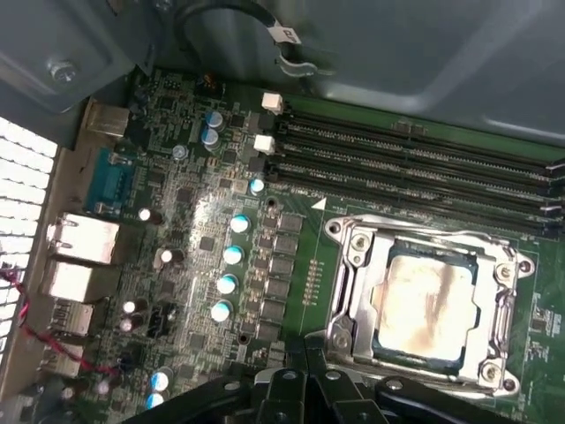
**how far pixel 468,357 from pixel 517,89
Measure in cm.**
Best guess: 11.7 centimetres.

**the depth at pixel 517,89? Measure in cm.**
Pixel 517,89 sits about 13.8 centimetres away.

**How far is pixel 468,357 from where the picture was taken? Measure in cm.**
15.8 centimetres, roughly.

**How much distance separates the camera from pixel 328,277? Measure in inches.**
Somewhere near 6.6 inches.

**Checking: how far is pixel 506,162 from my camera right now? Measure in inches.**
Somewhere near 6.8 inches.

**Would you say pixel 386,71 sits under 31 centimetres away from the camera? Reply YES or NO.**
YES.

